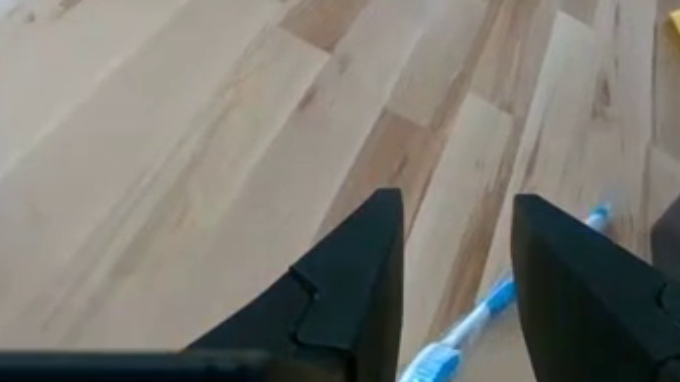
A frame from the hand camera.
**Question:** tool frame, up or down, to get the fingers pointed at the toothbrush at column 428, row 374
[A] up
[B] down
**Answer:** B

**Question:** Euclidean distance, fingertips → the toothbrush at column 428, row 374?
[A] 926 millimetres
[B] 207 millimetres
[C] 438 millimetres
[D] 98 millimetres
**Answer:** B

